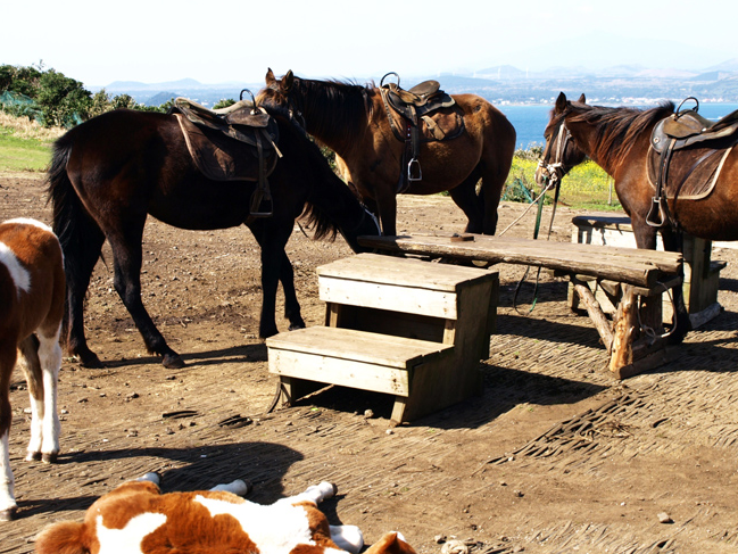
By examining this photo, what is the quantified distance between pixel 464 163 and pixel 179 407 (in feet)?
15.2

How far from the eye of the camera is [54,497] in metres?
4.35

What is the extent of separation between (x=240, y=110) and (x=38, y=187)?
8322 mm

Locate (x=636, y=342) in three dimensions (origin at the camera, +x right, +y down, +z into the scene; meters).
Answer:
(2.13, 0.52, 6.67)

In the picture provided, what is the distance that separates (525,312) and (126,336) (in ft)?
12.9

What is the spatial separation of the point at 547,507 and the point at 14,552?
2569 mm

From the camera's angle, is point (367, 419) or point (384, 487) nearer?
point (384, 487)

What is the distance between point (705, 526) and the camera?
415 cm

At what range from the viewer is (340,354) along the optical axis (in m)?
5.56

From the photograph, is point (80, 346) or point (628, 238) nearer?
point (80, 346)

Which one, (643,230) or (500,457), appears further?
(643,230)

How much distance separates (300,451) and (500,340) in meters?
2.95

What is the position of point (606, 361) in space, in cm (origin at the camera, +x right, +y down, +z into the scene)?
(197, 70, 695)

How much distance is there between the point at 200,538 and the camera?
11.5 ft

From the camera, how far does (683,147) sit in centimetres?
694

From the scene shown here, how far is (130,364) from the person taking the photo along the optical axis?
675 cm

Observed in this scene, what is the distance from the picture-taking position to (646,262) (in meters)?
6.50

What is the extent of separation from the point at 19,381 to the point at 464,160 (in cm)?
510

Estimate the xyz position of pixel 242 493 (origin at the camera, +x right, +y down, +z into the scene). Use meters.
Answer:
(-0.65, 1.11, 4.35)

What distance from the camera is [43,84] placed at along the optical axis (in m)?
27.0

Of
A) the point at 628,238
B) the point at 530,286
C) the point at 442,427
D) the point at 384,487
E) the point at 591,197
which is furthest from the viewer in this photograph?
the point at 591,197

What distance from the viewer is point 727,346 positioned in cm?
748

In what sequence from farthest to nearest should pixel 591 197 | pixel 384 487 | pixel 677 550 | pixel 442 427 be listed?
pixel 591 197
pixel 442 427
pixel 384 487
pixel 677 550
